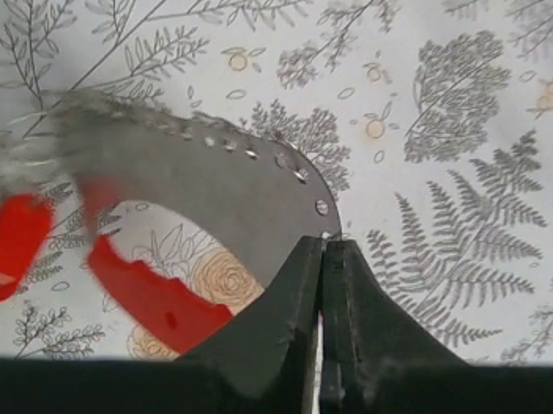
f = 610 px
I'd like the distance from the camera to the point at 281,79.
Approximately 27.5 centimetres.

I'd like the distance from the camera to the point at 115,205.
Approximately 27.0 centimetres.

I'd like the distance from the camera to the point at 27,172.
Approximately 26.0 centimetres.

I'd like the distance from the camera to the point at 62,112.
Approximately 25.8 centimetres.

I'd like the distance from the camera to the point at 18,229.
Approximately 26.2 centimetres.

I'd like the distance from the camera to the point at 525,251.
Approximately 32.3 centimetres.

